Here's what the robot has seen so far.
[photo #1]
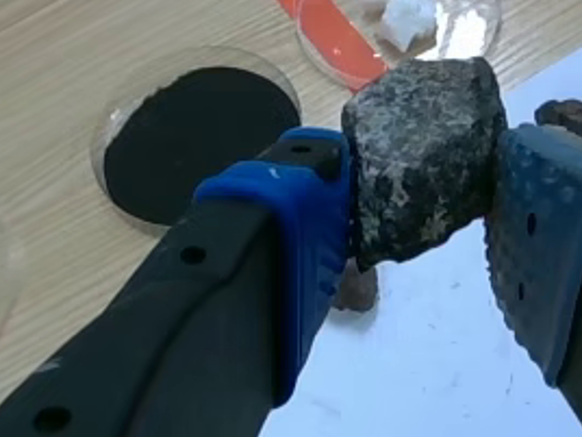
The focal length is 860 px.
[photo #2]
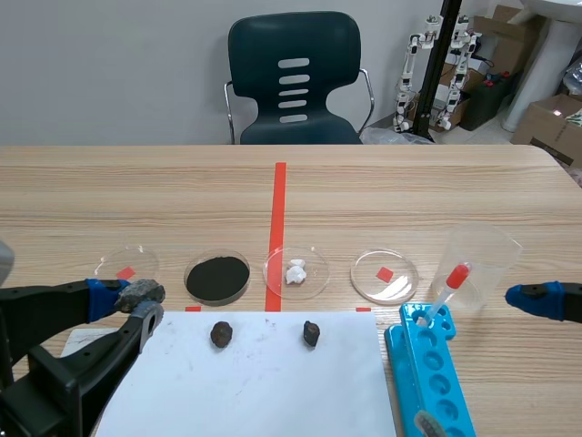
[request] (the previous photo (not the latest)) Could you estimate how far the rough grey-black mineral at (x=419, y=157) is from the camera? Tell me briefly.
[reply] It's about 5.4 inches away.
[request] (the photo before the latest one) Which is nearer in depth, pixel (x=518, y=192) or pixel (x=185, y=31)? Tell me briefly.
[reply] The nearer one is pixel (x=518, y=192).
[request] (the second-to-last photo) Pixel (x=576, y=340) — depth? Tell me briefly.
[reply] Close to 4.8 inches.
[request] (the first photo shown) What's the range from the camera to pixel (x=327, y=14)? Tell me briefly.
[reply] Pixel (x=327, y=14) sits about 14.6 inches away.
